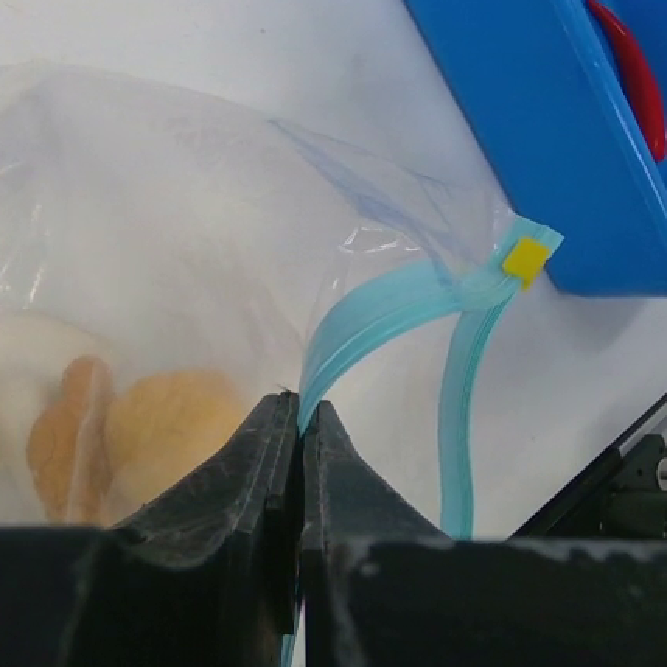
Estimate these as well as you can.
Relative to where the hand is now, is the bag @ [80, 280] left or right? Left, as far as I can tell.
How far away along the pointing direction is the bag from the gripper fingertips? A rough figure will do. About 149mm along the axis.
